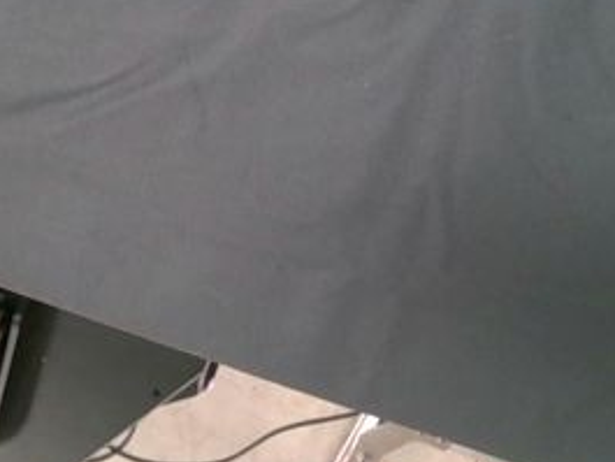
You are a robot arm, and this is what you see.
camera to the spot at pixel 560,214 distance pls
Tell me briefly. 330 mm from the camera.
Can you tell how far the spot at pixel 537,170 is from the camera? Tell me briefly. Around 324 mm.
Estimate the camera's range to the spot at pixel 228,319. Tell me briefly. Approximately 341 mm.
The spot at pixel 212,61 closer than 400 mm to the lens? Yes
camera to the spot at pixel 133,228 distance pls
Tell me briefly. Maybe 327 mm.
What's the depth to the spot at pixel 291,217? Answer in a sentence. It's 327 mm away.
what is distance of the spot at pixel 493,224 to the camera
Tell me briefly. Close to 330 mm.
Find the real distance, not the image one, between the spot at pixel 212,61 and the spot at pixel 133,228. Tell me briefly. approx 69 mm
